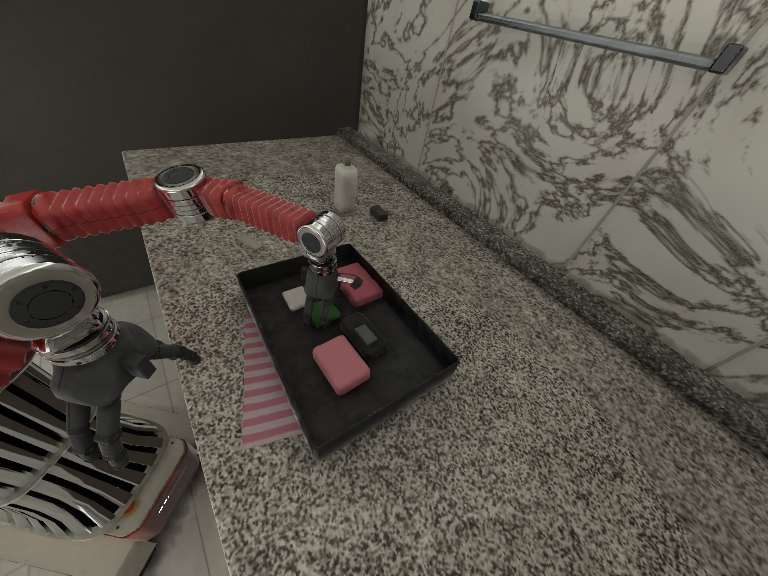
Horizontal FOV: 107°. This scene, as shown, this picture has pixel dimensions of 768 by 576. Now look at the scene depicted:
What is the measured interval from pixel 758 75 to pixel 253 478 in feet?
4.410

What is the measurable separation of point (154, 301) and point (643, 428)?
2250mm

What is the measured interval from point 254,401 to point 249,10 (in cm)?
161.6

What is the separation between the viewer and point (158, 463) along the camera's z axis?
97.1 centimetres

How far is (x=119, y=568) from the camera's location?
2.849ft

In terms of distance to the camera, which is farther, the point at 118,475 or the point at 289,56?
the point at 289,56

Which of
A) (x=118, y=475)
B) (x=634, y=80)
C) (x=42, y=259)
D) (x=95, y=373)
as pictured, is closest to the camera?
(x=42, y=259)

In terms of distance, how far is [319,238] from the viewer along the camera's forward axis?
516 millimetres

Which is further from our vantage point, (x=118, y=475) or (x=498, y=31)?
(x=498, y=31)

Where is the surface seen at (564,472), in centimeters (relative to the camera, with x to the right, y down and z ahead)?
(37.0, 37.8, 58.1)

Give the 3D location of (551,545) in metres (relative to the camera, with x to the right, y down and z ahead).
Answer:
(0.292, 0.449, 0.495)

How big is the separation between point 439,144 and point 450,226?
0.500m

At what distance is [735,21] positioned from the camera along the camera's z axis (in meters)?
0.633

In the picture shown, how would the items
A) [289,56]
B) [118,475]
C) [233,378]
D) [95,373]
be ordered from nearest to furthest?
1. [95,373]
2. [233,378]
3. [118,475]
4. [289,56]

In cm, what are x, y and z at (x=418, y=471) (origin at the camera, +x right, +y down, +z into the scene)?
(6.6, 35.1, 54.3)

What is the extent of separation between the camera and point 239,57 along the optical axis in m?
1.316

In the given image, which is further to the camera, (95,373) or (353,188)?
(353,188)

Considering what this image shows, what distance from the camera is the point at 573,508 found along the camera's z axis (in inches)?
21.20

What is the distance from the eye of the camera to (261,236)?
956 mm

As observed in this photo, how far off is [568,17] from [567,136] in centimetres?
32.8

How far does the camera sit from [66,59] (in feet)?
3.425

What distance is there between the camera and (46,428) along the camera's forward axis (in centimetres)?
69.4

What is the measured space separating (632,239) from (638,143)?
284 millimetres
